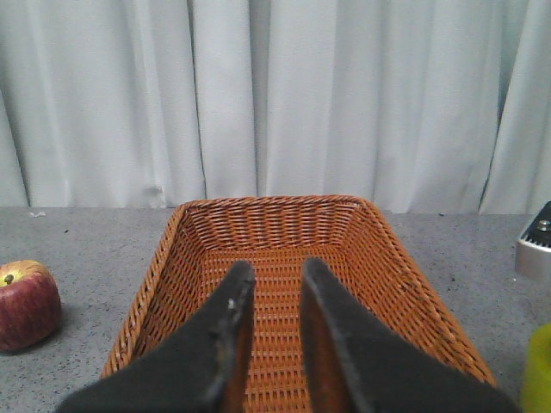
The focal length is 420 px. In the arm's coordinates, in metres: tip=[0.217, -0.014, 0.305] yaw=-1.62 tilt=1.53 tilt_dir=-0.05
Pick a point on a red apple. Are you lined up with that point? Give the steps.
Red apple: at (29, 296)
Where the gripper would land if lowered vertically: below the image
Error right in the image ≈ -0.196 m
Error up in the image ≈ 0.208 m
Image right, in the arm's axes = (cos(yaw), sin(yaw)) = (cos(-1.62), sin(-1.62)) = (-0.049, -0.999)
Image up, in the arm's axes = (-sin(yaw), cos(yaw)) = (0.999, -0.049)
Move = error right * image right + error up * image up = -0.196 * (-0.049, -0.999) + 0.208 * (0.999, -0.049) = (0.217, 0.186) m
Goal = tip + move = (0.217, -0.014) + (0.217, 0.186) = (0.434, 0.172) m
Length of the move = sqrt(0.217^2 + 0.186^2) = 0.286 m
Lined up (within 0.02 m)? 0.286 >= 0.02, so no
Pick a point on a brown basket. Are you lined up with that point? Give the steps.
Brown basket: at (272, 232)
Where the gripper would land if lowered vertically: below the image
Error right in the image ≈ 0.010 m
Error up in the image ≈ 0.375 m
Image right, in the arm's axes = (cos(yaw), sin(yaw)) = (cos(-1.62), sin(-1.62)) = (-0.049, -0.999)
Image up, in the arm's axes = (-sin(yaw), cos(yaw)) = (0.999, -0.049)
Move = error right * image right + error up * image up = 0.010 * (-0.049, -0.999) + 0.375 * (0.999, -0.049) = (0.374, -0.028) m
Goal = tip + move = (0.217, -0.014) + (0.374, -0.028) = (0.591, -0.042) m
Length of the move = sqrt(0.374^2 + (-0.028)^2) = 0.375 m
Lined up (within 0.02 m)? 0.375 >= 0.02, so no
